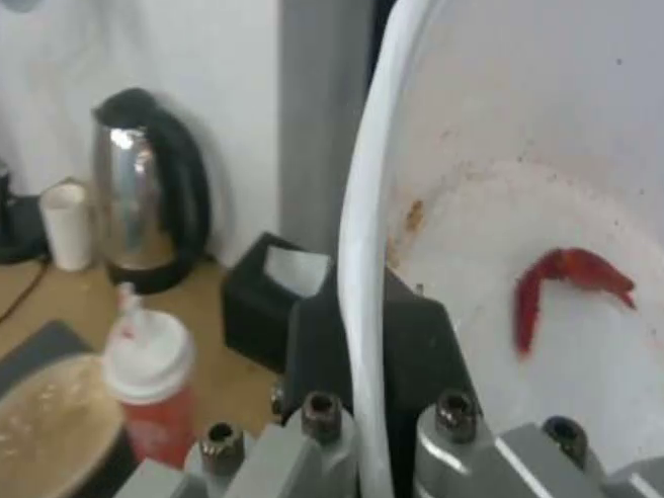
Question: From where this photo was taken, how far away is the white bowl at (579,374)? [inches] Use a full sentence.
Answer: The white bowl at (579,374) has a depth from the camera of 7.9 in.

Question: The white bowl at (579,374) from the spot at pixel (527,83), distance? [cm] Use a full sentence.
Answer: The real-world distance between the white bowl at (579,374) and the spot at pixel (527,83) is approximately 9.0 cm.

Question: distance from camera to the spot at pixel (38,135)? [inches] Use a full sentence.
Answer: In this image, the depth of the spot at pixel (38,135) is roughly 43.9 in.

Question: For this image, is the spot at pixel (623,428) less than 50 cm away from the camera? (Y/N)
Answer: Y

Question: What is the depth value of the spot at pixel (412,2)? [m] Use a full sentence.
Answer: The range from the camera to the spot at pixel (412,2) is 0.124 m.

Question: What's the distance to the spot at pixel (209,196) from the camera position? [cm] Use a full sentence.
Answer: The distance from the camera to the spot at pixel (209,196) is 75.7 cm.

